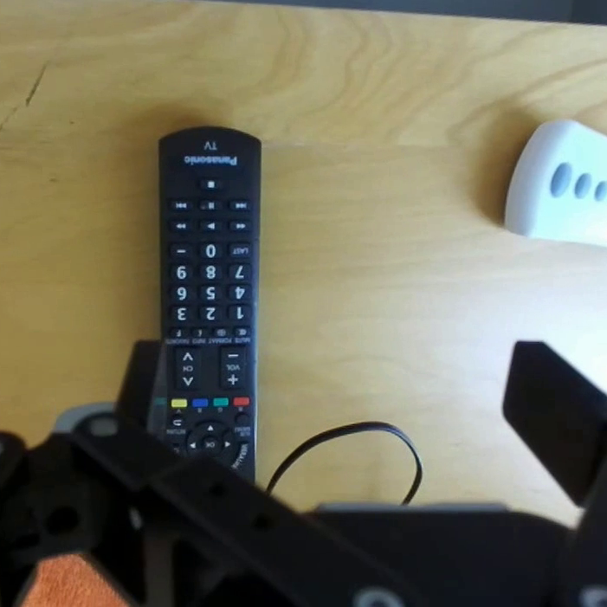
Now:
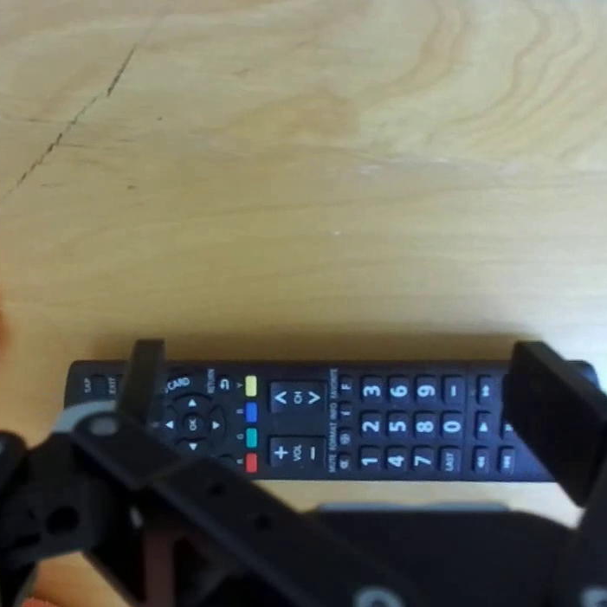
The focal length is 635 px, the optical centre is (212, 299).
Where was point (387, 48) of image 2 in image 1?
[249, 59]
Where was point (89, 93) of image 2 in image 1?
[11, 104]
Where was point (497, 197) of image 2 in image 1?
[342, 170]
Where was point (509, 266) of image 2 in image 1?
[356, 223]
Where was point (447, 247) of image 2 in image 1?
[308, 211]
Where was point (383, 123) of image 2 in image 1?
[251, 117]
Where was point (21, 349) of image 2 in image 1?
out of view
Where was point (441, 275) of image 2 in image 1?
[306, 234]
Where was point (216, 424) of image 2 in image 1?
hidden
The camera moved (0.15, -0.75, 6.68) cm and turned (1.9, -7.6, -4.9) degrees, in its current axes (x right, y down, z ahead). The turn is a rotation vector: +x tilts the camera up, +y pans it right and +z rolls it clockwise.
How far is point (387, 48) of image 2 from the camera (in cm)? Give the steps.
Match in image 1: (249, 59)
Lens distortion: small
With the camera's turn undone = (249, 59) rotated by (-1.9, 7.6, 4.9) degrees = (353, 86)
Parallax in y = 86 - 48 = 38 px
Pixels from centre = 86 - 299 = -213 px
Depth = (focal length * move down - pixels from centre * move ahead) / parallax = (635 * (-0.75) - (-213) * 6.68) / 38 = (-476.25 - (-1422.84)) / 38 = 946.59 / 38 = 24.9 cm
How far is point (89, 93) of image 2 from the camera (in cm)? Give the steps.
Match in image 1: (11, 104)
Lens distortion: small
With the camera's turn undone = (11, 104) rotated by (-1.9, 7.6, 4.9) degrees = (117, 120)
Parallax in x = 117 - 89 = 28 px
Pixels from centre = 117 - 212 = -95 px
Depth = (focal length * move right - pixels from centre * move ahead) / parallax = (635 * 0.15 - (-95) * 6.68) / 28 = (95.25 - (-634.6)) / 28 = 729.85 / 28 = 26.1 cm
